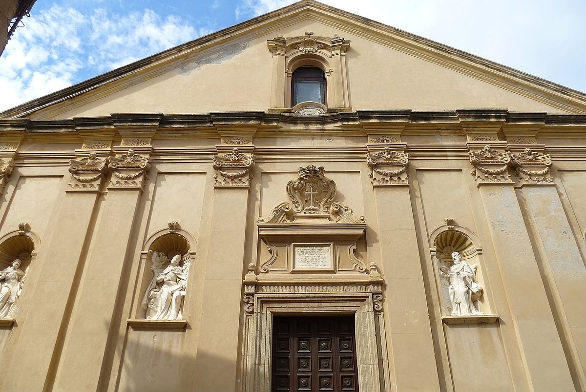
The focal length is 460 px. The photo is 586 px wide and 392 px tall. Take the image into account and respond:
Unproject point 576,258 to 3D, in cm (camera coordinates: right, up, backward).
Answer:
(538, -120, -864)

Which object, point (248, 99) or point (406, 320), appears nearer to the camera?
point (406, 320)

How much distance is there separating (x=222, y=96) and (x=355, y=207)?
14.6 feet

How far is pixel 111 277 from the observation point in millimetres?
8547

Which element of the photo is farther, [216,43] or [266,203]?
[216,43]

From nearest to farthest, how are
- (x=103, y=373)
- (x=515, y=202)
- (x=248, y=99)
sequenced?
(x=103, y=373)
(x=515, y=202)
(x=248, y=99)

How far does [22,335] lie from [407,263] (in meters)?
7.06

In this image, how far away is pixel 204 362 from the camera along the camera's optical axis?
25.2ft

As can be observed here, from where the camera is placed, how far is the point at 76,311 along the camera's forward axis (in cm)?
825

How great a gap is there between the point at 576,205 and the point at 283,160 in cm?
623

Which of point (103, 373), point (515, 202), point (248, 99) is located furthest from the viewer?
point (248, 99)

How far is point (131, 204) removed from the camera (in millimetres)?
9367

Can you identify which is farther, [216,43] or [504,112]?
[216,43]

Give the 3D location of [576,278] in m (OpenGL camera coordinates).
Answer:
(5.26, -1.53, -8.43)

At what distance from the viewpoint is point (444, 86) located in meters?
11.3

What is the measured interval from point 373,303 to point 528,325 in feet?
8.83

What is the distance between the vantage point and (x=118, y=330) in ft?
26.8

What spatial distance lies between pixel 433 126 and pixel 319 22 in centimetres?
477

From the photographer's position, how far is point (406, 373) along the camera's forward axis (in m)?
7.55

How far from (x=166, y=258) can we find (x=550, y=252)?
759cm

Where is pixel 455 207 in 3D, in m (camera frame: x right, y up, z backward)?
(3.36, -0.23, -9.42)

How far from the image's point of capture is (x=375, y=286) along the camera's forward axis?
8.39 metres

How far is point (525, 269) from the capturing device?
850 centimetres
